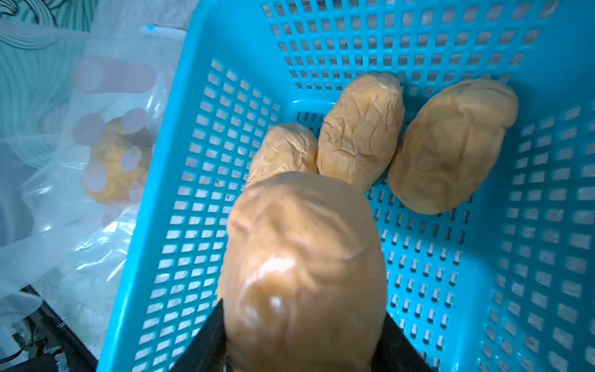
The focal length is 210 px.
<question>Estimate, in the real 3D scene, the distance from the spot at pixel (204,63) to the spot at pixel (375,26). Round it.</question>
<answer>~13 centimetres</answer>
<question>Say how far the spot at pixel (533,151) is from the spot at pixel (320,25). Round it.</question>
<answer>~16 centimetres</answer>
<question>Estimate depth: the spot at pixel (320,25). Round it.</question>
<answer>~15 centimetres</answer>
